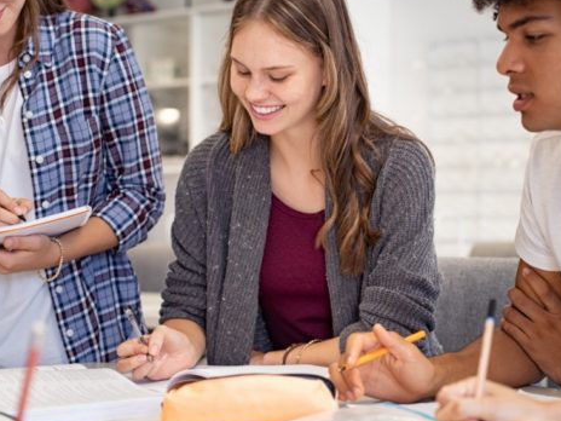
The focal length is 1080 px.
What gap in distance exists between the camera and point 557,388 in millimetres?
1592

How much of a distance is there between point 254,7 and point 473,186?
3633mm

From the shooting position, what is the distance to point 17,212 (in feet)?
5.61

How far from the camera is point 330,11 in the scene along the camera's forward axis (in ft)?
6.26

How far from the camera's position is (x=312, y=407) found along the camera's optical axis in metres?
1.30

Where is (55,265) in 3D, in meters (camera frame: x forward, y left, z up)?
(1.84, 0.38, -0.09)

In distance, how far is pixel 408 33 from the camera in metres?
5.66

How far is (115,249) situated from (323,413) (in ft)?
2.47

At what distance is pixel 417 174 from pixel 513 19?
385 millimetres

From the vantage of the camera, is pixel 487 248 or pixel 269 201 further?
pixel 487 248

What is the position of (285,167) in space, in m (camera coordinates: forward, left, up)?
(1.97, -0.01, 0.08)

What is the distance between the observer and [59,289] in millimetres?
1886

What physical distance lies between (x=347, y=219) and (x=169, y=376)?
0.41 meters

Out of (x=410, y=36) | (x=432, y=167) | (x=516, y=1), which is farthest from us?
(x=410, y=36)

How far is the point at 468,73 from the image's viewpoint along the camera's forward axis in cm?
535

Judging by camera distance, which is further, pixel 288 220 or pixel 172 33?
pixel 172 33

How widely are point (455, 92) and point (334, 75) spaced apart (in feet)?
12.0

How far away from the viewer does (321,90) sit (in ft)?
6.33

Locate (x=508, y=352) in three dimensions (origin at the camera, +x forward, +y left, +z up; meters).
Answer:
(1.61, -0.34, -0.21)

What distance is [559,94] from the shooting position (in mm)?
1491

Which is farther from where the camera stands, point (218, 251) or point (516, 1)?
point (218, 251)

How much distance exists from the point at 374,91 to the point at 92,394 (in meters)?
4.44

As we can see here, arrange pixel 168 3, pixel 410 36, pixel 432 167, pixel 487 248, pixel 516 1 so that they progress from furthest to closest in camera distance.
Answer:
pixel 168 3, pixel 410 36, pixel 487 248, pixel 432 167, pixel 516 1
